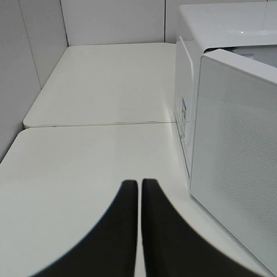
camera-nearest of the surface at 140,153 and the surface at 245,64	surface at 245,64
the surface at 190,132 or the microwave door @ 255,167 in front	microwave door @ 255,167
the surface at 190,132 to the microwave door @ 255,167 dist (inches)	4
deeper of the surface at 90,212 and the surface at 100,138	surface at 100,138
